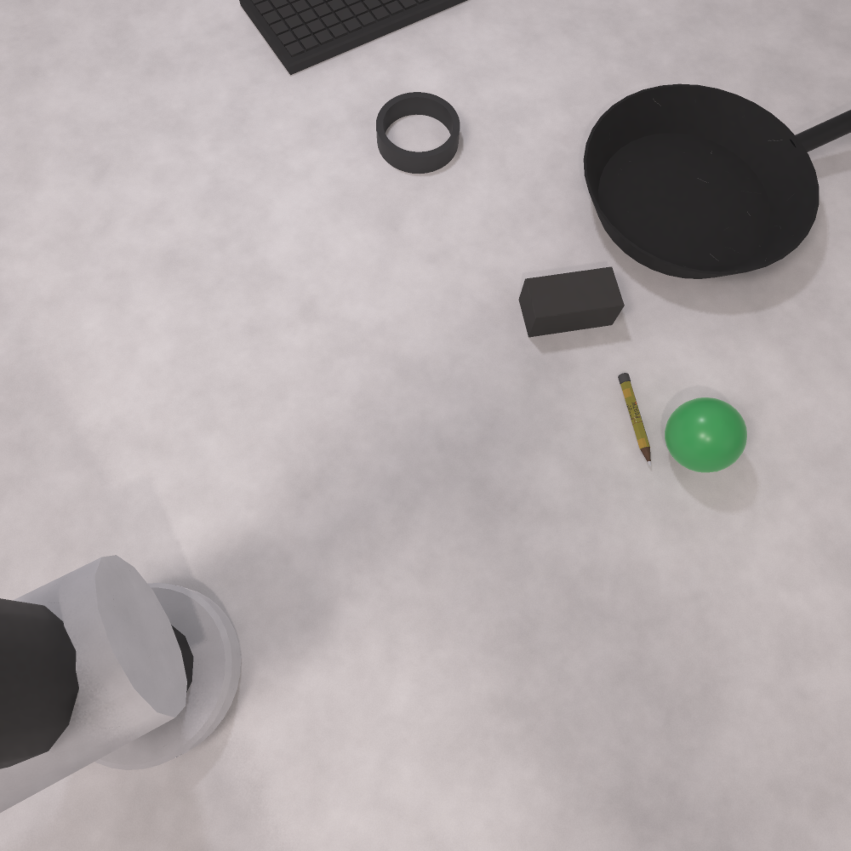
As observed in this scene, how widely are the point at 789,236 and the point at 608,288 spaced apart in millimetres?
207

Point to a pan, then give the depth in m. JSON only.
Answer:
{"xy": [703, 179], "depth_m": 0.683}

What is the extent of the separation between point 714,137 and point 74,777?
86.8cm

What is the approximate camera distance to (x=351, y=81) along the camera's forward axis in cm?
72.3

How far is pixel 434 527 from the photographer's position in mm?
551

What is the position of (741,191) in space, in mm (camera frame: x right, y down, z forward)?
(345, -256, 679)

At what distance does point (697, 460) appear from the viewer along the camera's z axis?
531mm

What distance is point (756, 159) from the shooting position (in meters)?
0.684

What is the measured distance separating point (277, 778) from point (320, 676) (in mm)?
78

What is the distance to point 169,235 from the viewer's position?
0.647 m

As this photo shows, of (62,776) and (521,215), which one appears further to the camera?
(521,215)

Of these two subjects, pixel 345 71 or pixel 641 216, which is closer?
pixel 641 216

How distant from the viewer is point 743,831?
47.9 centimetres

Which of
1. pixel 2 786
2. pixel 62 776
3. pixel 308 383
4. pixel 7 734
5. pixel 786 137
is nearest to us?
pixel 7 734

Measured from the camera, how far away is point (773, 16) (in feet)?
2.545

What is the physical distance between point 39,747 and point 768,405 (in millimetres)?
621

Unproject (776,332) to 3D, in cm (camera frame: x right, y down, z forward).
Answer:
(35.3, -9.4, 62.6)

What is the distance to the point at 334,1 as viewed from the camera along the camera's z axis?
0.742 meters
